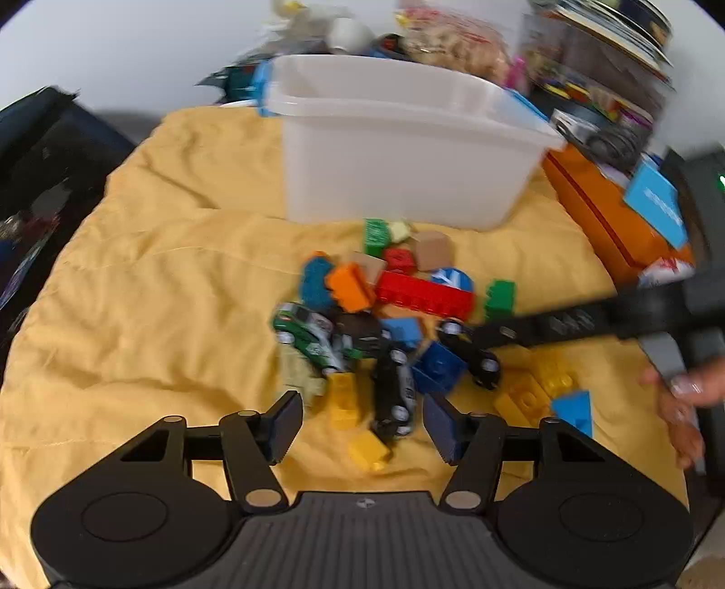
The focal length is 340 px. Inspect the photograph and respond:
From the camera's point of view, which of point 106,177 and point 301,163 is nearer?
point 301,163

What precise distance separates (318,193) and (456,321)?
0.499 ft

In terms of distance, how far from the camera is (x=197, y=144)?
13.80 inches

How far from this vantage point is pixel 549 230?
1.163 ft

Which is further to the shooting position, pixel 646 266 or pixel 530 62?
pixel 530 62

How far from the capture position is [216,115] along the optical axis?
38.6 centimetres

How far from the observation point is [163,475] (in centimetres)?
6.0

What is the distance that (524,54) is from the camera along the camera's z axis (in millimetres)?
494

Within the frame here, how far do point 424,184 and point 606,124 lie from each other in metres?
0.49

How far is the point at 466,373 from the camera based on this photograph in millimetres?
229

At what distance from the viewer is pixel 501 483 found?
0.18m

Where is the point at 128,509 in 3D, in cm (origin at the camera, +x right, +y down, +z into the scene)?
(-4.6, 3.7, 4.7)

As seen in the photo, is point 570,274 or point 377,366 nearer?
point 377,366

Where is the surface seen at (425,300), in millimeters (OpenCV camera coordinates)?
(47, -16, 248)

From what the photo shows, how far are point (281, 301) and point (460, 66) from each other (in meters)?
0.55

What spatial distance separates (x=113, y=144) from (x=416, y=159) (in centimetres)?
67.8

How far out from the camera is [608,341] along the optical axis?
0.27 metres

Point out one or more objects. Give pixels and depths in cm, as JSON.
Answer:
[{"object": "white bin", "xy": [399, 153], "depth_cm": 24.2}, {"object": "yellow cloth", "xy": [135, 281], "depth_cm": 23.5}, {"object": "green car", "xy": [313, 335], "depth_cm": 20.0}, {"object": "black car", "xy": [391, 394], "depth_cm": 19.4}]
